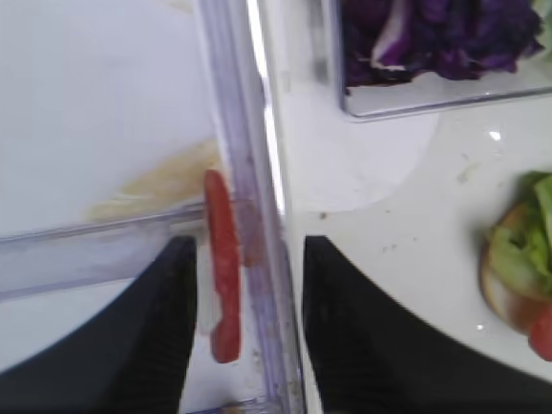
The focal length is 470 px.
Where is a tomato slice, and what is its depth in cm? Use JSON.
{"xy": [222, 227], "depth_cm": 20.5}
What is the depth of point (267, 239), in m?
0.255
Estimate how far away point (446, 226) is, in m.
0.265
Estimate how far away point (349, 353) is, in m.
0.076
